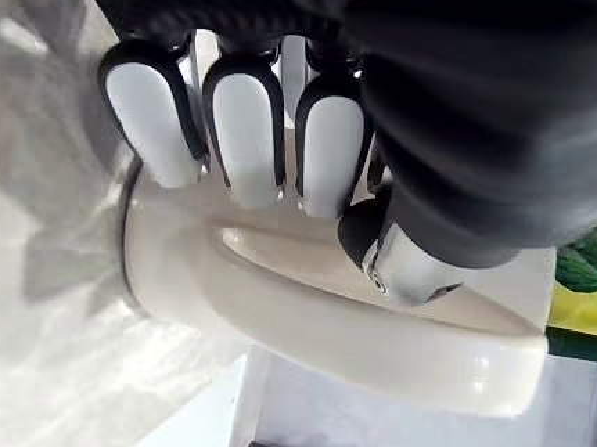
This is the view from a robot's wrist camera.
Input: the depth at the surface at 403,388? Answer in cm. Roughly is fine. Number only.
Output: 10
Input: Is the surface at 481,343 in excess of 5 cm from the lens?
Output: yes
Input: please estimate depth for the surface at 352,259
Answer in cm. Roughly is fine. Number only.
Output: 11
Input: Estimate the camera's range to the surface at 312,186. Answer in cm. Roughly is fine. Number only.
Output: 10
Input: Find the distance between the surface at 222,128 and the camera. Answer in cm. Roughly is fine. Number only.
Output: 9
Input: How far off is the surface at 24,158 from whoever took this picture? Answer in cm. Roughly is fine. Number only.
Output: 9
